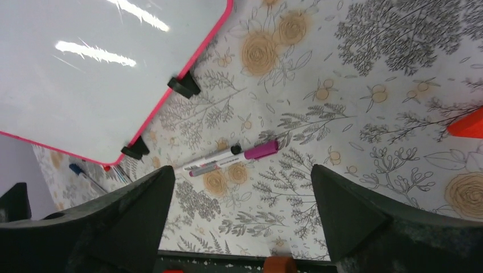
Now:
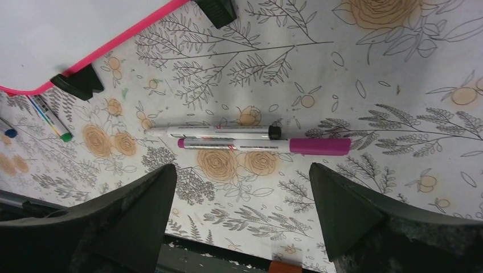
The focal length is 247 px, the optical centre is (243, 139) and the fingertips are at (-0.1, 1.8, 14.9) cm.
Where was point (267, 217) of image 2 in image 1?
[255, 217]
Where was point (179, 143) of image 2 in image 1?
[190, 173]
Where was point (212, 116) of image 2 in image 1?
[204, 151]
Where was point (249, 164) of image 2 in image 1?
[232, 177]
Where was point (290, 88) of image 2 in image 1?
[236, 120]
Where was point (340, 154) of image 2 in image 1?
[274, 152]
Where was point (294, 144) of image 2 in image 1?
[247, 153]
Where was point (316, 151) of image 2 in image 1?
[260, 153]
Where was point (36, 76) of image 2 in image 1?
[115, 151]
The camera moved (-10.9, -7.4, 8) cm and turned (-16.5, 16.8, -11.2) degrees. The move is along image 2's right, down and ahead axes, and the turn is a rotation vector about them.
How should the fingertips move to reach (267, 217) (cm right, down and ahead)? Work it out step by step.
Same point in image 1: (255, 217)
Lens distortion: small
Without the rotation = (255, 217) rotated by (16.5, -16.8, 11.2) degrees = (174, 138)
Parallax in x = 174 - 267 = -93 px
Pixels from centre = 174 - 243 = -69 px
Depth = (focal length * move right - pixels from centre * move ahead) / parallax = (247 * (-10.9) - (-69) * 8) / (-93) = (-2692.3 - (-552)) / (-93) = -2140.3 / (-93) = 23.0 cm
Right of the camera = (x - centre x) * depth / focal length = (267 - 243) * 23.0 / 247 = 2.2 cm
Down from the camera = (y - centre y) * depth / focal length = (217 - 139) * 23.0 / 247 = 7.3 cm
Offset = (right, down, depth) - fingertips = (2.2, 7.3, 23.0) - (-0.1, 1.8, 14.9) = (2.3, 5.5, 8.1) cm
Is that point where the fingertips would close? no
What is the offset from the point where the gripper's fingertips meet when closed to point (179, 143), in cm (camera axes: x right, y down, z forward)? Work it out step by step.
Same point in image 1: (190, 173)
Lens distortion: small
Without the rotation = (190, 173) rotated by (16.5, -16.8, 11.2) degrees = (107, 81)
Parallax in x = 107 - 179 = -72 px
Pixels from centre = 107 - 243 = -136 px
Depth = (focal length * move right - pixels from centre * move ahead) / parallax = (247 * (-10.9) - (-136) * 8) / (-72) = (-2692.3 - (-1088)) / (-72) = -1604.3 / (-72) = 22.3 cm
Right of the camera = (x - centre x) * depth / focal length = (179 - 243) * 22.3 / 247 = -5.8 cm
Down from the camera = (y - centre y) * depth / focal length = (143 - 139) * 22.3 / 247 = 0.4 cm
Offset = (right, down, depth) - fingertips = (-5.8, 0.4, 22.3) - (-0.1, 1.8, 14.9) = (-5.7, -1.4, 7.4) cm
Is that point where the fingertips would close? no
